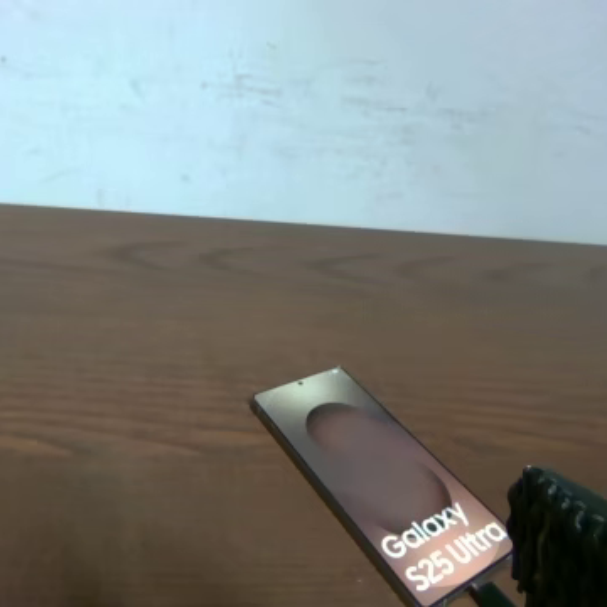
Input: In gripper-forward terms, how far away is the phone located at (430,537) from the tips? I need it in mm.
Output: Approximately 132 millimetres
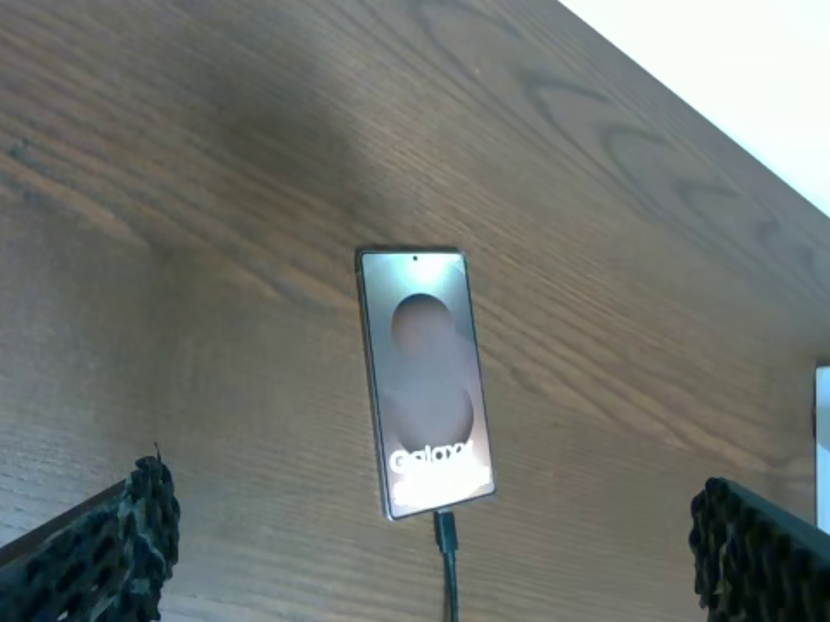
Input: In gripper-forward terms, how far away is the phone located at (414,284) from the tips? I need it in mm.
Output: Approximately 260 millimetres
